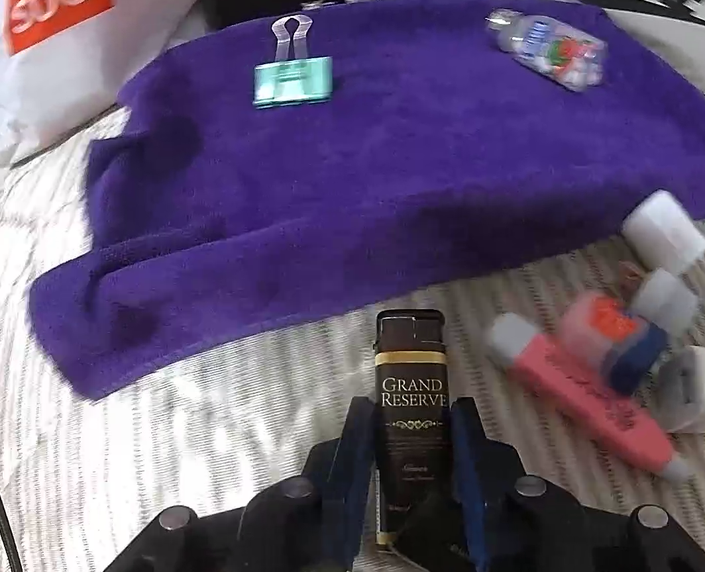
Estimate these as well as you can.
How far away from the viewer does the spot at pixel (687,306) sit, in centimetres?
11.1
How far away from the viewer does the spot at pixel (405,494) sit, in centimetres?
10.2
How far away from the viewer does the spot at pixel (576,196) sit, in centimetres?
12.5
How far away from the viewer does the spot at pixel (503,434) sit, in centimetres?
11.7
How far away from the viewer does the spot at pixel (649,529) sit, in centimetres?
5.1
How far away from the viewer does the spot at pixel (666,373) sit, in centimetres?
11.0
